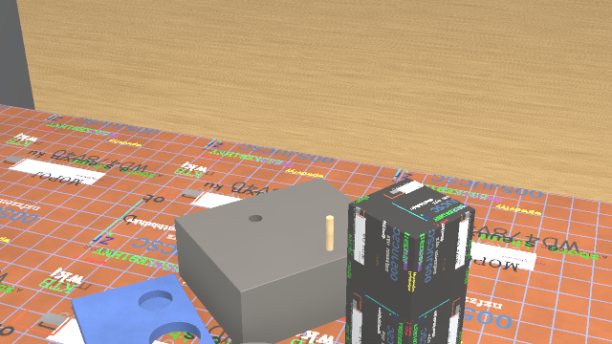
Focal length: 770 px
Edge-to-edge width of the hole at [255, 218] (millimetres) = 12mm
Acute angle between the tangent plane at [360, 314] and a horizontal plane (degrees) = 90°
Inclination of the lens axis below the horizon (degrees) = 27°
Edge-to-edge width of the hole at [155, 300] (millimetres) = 29mm
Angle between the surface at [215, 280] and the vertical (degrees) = 0°
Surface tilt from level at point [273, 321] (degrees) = 90°
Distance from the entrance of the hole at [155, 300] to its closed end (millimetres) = 7mm
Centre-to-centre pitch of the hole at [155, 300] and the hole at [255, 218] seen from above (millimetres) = 97mm
